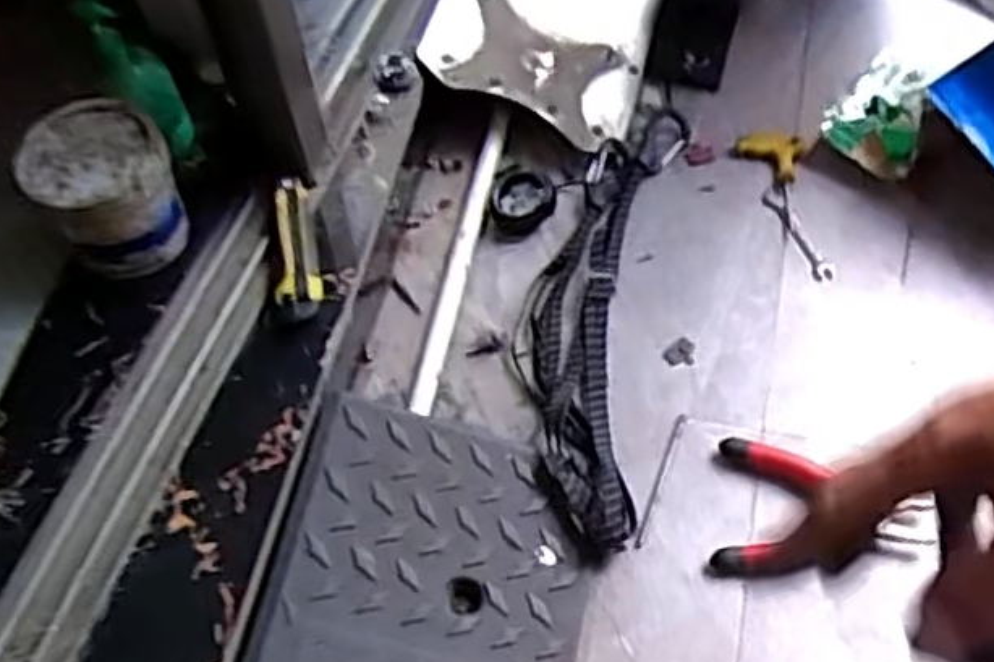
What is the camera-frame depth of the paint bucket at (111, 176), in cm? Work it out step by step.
Edges: (111, 97), (112, 277)
True size across the view ≈ 15.7 cm
Apparent size = √((112 - 111)² + (277 - 97)²) = 180 px
Focal length ≈ 1070 px
Depth = focal length · true size / apparent size = 1070 · 15.7 / 180 = 93.3 cm
